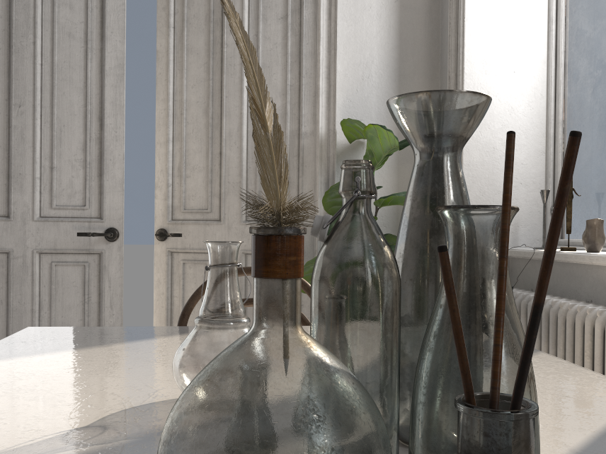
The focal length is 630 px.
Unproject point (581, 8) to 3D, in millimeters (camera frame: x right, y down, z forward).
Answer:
(1375, -1081, 3137)

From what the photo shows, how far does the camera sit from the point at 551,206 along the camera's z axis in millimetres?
3323

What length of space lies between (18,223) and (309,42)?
1.91 metres

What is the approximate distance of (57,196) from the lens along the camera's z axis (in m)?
3.46

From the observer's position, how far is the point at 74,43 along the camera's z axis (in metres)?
3.47

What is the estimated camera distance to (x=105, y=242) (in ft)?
11.4

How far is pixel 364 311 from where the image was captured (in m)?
0.56

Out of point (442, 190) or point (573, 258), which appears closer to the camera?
point (442, 190)

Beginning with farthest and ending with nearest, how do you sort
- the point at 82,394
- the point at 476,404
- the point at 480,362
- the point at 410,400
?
the point at 82,394 > the point at 410,400 > the point at 480,362 > the point at 476,404

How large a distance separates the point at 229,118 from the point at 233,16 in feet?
11.0

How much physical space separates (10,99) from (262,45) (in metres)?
1.44

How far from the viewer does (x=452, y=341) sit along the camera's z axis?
47 centimetres

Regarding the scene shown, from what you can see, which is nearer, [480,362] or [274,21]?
[480,362]

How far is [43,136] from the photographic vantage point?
345 cm

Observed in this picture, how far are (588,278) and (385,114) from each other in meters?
1.52

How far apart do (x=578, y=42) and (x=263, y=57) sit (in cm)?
170

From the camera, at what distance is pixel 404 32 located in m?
3.65

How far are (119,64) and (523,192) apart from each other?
2301 millimetres

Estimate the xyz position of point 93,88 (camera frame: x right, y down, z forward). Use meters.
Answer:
(-1.16, -0.77, 3.48)

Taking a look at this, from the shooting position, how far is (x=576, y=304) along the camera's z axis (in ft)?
7.95

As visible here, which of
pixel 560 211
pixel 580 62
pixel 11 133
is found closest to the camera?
pixel 560 211

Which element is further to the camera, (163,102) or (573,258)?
(163,102)

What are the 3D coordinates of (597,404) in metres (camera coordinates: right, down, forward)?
(0.41, 0.25, 0.87)
